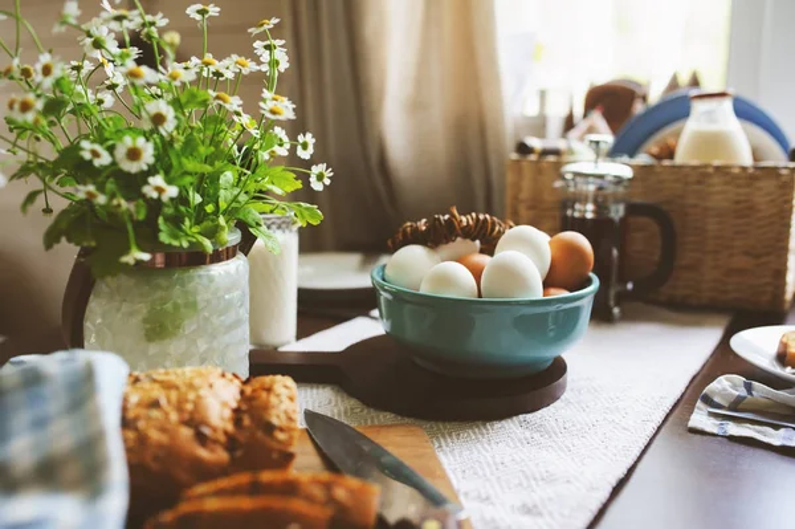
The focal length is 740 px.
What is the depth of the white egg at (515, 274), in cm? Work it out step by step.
Edges: (480, 279), (542, 279)
Real size: about 5.7 cm
Apparent size = 542 - 480 = 62 px
Depth = focal length * real size / apparent size = 740 * 5.7 / 62 = 68.0 cm
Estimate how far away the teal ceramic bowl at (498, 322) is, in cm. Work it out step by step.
Edges: (379, 315), (588, 325)
Real size: about 19.6 cm
Apparent size = sqrt((588 - 379)^2 + (325 - 315)^2) = 209 px
Depth = focal length * real size / apparent size = 740 * 19.6 / 209 = 69.4 cm
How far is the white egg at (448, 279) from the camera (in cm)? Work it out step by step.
Edges: (420, 285), (478, 290)
Real size: about 5.5 cm
Apparent size = sqrt((478 - 420)^2 + (290 - 285)^2) = 58 px
Depth = focal length * real size / apparent size = 740 * 5.5 / 58 = 70.2 cm
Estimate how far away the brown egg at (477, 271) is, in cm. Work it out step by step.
Edges: (458, 259), (480, 296)
Real size: about 4.3 cm
Apparent size = sqrt((480 - 458)^2 + (296 - 259)^2) = 43 px
Depth = focal length * real size / apparent size = 740 * 4.3 / 43 = 74.0 cm
